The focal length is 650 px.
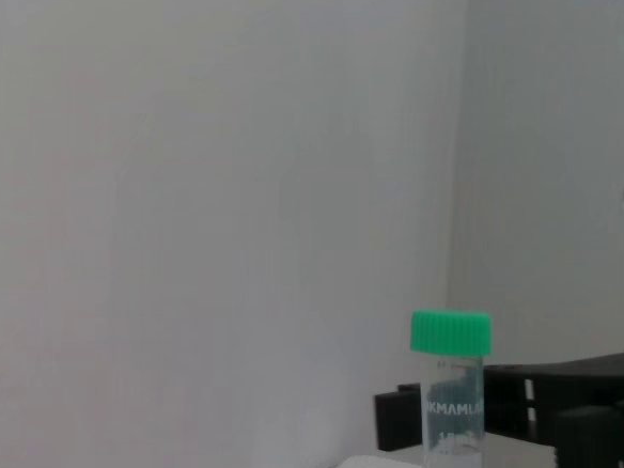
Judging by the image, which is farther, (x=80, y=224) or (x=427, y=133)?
(x=427, y=133)

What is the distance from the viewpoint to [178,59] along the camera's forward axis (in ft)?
1.47

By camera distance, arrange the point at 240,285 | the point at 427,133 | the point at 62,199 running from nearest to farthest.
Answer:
the point at 62,199 < the point at 240,285 < the point at 427,133

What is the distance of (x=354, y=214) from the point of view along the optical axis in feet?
2.28

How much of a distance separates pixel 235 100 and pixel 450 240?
545 millimetres

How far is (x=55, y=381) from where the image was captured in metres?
0.38

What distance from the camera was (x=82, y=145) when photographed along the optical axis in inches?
15.12

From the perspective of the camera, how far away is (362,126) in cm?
69.8

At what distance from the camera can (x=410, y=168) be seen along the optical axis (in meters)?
0.82

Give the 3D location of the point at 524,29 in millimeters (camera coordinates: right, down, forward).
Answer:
(291, -282, 914)

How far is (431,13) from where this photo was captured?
2.750ft

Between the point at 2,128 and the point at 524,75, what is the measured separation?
0.75 m

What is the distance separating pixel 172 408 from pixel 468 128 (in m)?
0.65

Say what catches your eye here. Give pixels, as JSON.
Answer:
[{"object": "tube", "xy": [451, 415]}]

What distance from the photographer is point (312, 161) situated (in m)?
0.61

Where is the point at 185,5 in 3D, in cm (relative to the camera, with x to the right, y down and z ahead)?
(-8.8, -15.8, 45.1)

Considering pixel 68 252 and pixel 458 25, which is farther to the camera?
pixel 458 25
